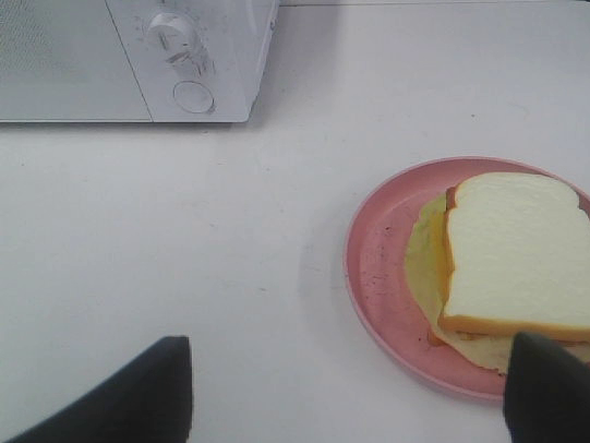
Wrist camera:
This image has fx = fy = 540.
The approach depth from the fingertips to the round pink plate at pixel x=377, y=259 is about 0.293 m.
The gap from the gripper tips to the sandwich at pixel x=527, y=263 is around 0.273 m.
Relative to the end effector, the round pink plate at pixel x=377, y=259 falls on the right.
